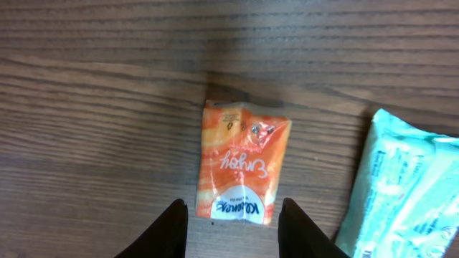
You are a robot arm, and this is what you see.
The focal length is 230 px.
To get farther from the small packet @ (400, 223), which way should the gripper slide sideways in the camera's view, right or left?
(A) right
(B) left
B
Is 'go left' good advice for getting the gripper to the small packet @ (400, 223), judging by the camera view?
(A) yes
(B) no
B
